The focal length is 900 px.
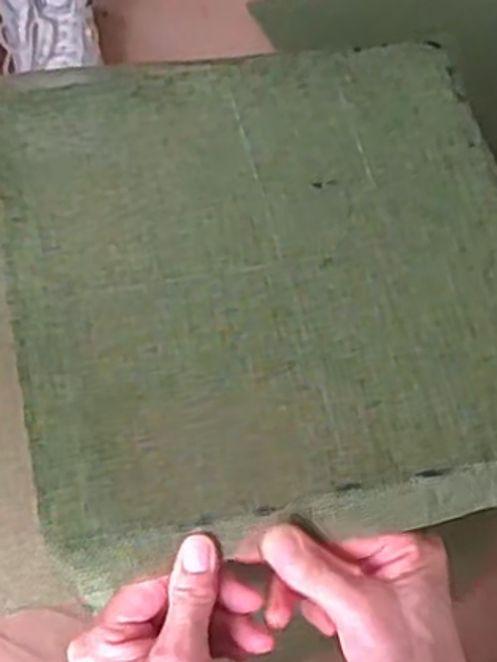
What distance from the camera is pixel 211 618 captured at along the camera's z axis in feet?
1.314

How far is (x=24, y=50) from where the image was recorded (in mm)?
990

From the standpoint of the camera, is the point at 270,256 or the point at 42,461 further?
the point at 270,256

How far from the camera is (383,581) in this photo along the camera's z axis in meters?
0.394

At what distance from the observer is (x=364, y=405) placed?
0.426 meters

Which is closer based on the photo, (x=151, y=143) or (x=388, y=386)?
(x=388, y=386)

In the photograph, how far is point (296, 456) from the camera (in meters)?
0.409

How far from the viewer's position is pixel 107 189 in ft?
1.602

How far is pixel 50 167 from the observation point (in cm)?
49.3

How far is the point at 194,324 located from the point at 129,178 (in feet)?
0.329

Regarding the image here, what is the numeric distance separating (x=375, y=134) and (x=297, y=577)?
25.8 centimetres

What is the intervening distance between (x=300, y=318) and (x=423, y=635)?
0.160 m

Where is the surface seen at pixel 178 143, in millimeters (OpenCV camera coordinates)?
(-39, -104, 508)

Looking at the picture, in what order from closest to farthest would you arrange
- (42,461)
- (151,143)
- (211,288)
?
1. (42,461)
2. (211,288)
3. (151,143)

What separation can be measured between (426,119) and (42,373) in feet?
0.861

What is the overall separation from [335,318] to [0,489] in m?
0.178

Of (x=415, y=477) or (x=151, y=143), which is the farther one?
(x=151, y=143)

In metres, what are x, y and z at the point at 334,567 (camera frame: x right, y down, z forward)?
(0.037, 0.103, 0.389)

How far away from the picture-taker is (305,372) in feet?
1.421

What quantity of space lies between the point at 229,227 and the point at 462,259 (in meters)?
0.123

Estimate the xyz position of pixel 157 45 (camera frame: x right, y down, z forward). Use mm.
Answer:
(-110, -346, 1112)

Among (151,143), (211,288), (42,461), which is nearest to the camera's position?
(42,461)

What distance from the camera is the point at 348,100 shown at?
0.529 meters
